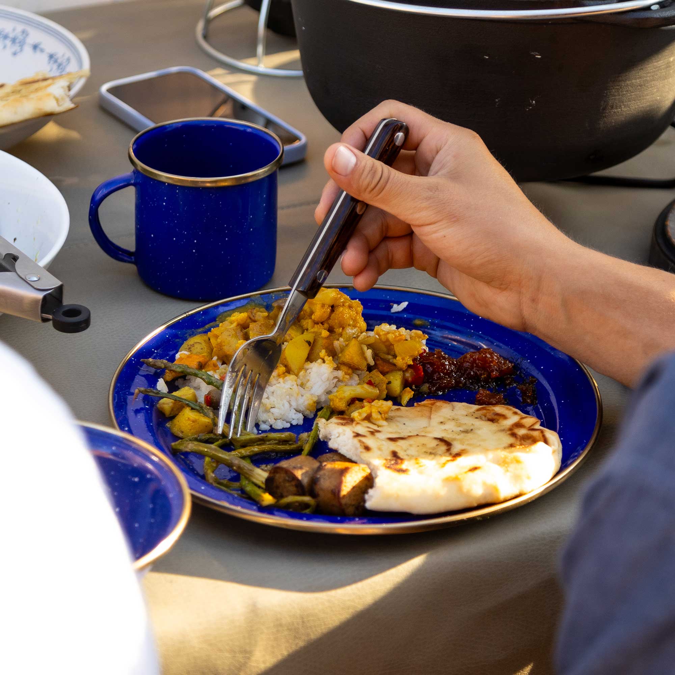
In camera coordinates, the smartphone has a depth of 0.843 m.
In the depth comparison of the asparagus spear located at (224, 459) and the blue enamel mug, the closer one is the asparagus spear.
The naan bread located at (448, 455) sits 0.514 m from the camera.
